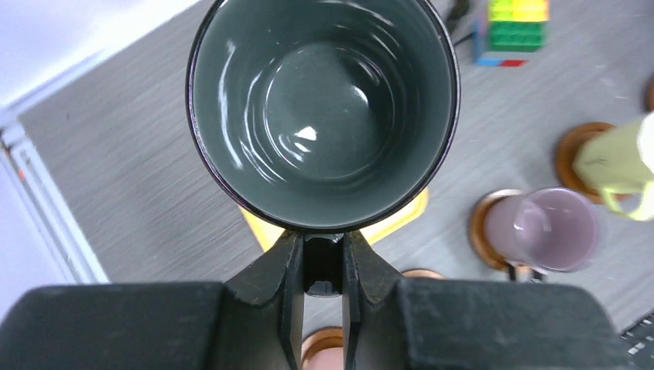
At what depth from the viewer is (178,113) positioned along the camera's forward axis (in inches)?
18.50

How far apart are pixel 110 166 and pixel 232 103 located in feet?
1.41

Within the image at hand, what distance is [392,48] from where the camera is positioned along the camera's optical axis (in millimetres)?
125

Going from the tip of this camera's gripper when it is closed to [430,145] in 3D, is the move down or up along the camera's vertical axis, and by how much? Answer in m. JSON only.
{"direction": "up", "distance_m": 0.032}

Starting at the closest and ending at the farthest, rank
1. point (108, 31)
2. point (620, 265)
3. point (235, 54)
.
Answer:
1. point (235, 54)
2. point (620, 265)
3. point (108, 31)

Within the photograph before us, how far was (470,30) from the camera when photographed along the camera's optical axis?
472 mm

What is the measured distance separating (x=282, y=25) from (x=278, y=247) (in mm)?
83

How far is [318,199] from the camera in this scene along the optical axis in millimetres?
132

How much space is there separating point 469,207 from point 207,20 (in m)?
0.42

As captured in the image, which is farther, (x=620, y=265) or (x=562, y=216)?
(x=620, y=265)

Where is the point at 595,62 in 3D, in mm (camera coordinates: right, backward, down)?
(377, -461, -174)

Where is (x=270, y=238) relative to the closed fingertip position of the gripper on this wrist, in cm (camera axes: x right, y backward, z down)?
(-7.2, -29.2, 5.0)

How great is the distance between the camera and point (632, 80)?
45.7 centimetres

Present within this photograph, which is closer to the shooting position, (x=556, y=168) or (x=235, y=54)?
(x=235, y=54)

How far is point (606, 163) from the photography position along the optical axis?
38.1cm

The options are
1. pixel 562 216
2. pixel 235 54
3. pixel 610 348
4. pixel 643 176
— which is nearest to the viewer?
pixel 610 348

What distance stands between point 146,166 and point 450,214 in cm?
42.2

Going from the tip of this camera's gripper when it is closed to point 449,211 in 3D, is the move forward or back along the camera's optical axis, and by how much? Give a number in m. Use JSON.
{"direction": "forward", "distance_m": 0.296}

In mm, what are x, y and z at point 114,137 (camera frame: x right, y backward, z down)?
(-301, -469, -71)

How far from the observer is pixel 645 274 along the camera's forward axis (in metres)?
0.43

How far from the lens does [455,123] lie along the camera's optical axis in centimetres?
10.9

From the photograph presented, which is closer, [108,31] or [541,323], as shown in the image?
[541,323]

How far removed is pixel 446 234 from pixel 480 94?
20.1 cm

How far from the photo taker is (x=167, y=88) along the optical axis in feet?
1.56

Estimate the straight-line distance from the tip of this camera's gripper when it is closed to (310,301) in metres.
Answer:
0.32

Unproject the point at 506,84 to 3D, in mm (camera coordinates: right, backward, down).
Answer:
(251, -462, -144)

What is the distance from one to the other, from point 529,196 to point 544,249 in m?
0.09
